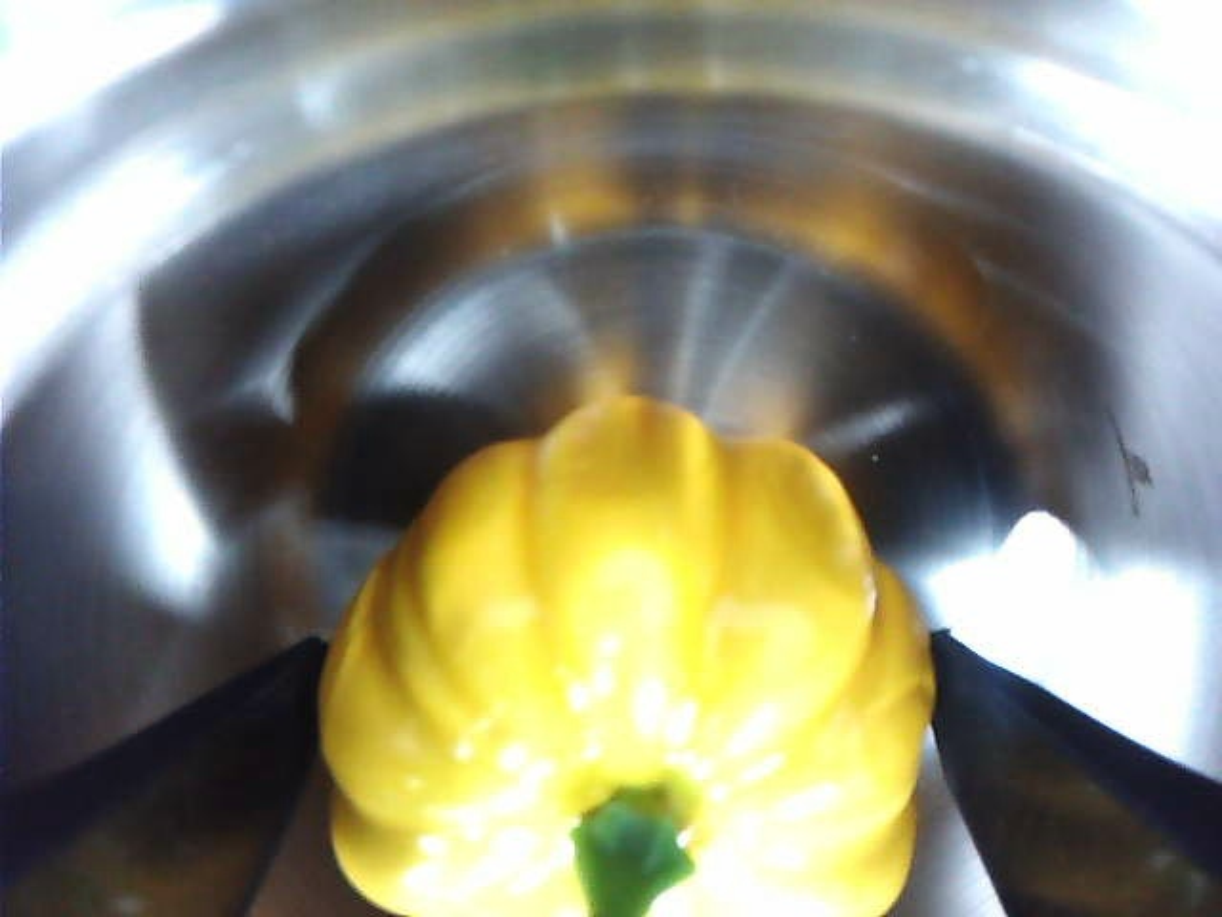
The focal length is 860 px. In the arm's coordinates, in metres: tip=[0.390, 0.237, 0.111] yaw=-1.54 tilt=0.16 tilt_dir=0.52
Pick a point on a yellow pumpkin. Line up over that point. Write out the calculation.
Yellow pumpkin: pixel (631, 575)
Where the gripper would land: (633, 663)
Error right in the image: about 0.001 m
Error up in the image: about 0.025 m
Image right, in the arm's axes = (cos(yaw), sin(yaw)) = (cos(-1.54), sin(-1.54)) = (0.031, -1.000)
Image up, in the arm's axes = (-sin(yaw), cos(yaw)) = (1.000, 0.031)
Move = error right * image right + error up * image up = 0.001 * (0.031, -1.000) + 0.025 * (1.000, 0.031) = (0.025, 0.000) m
Target = tip + move = (0.390, 0.237) + (0.025, 0.000) = (0.415, 0.237) m
Distance to move = sqrt(0.025^2 + 0.000^2) = 0.025 m
Lined up before moving (within 0.02 m)? 0.025 >= 0.02, so no
